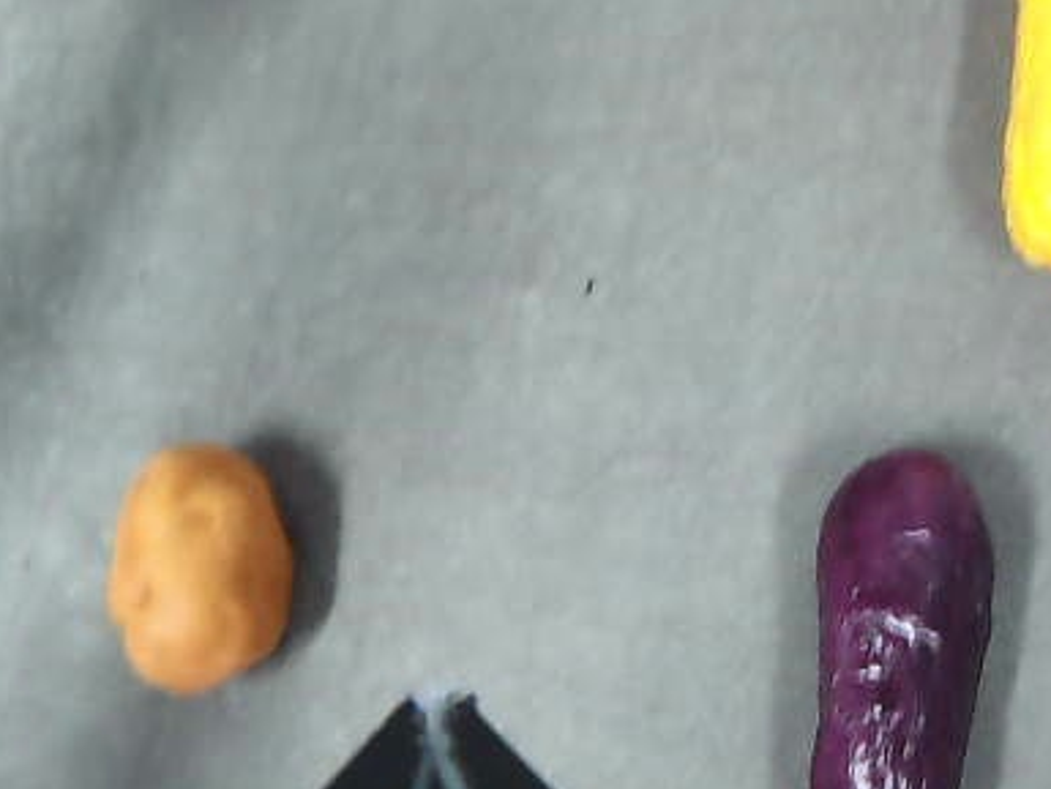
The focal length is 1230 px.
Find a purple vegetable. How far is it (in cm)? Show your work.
Position in the image: (904, 555)
Opposite edges: (820, 711), (970, 719)
Size in the image = √((970 - 820)² + (719 - 711)²) = 150 px
Physical size ≈ 3.7 cm
Distance = focal length × physical size / size in the image = 1230 × 3.7 / 150 = 30.3 cm
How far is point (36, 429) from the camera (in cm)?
55.6
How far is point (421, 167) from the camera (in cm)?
48.2
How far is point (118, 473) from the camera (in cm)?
52.4
